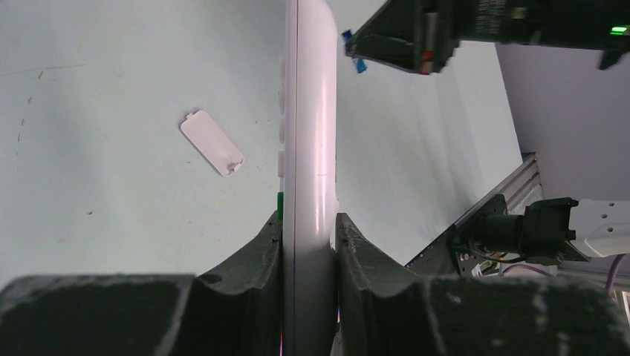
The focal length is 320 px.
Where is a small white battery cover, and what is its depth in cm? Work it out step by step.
Location: (202, 131)
Opposite edges: (188, 115), (235, 170)
Size in pixels = sqrt((235 - 188)**2 + (170 - 115)**2) = 72 px
True size ~ 6.2 cm
Distance from the camera = focal length * true size / size in pixels = 320 * 6.2 / 72 = 27.6 cm
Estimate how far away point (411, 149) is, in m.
0.46
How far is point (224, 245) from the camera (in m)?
0.28
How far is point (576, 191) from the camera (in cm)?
68.5
